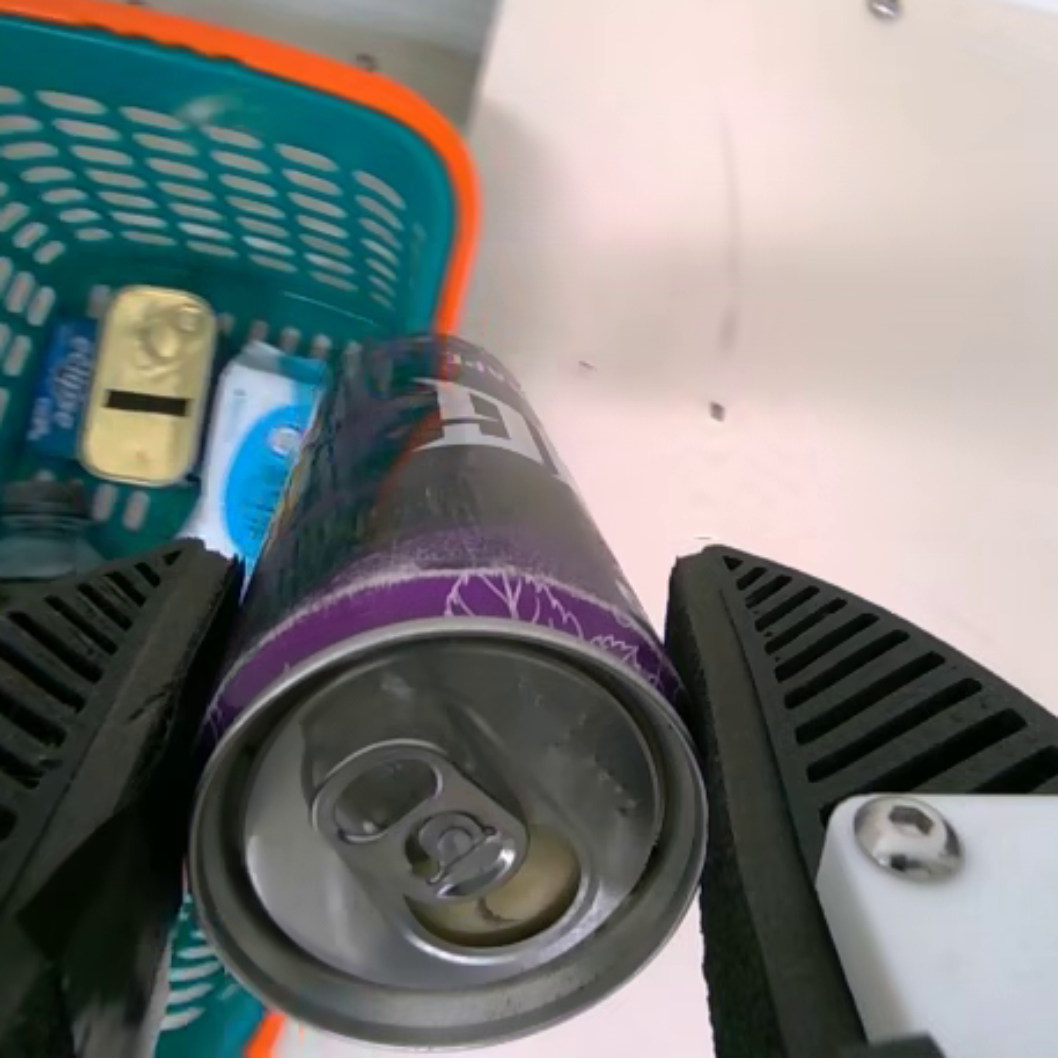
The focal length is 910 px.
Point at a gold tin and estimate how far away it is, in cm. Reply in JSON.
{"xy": [158, 334], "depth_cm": 45.6}
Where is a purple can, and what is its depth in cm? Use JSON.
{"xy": [452, 825], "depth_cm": 9.3}
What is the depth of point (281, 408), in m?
0.454
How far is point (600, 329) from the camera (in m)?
0.381
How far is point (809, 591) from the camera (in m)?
0.108
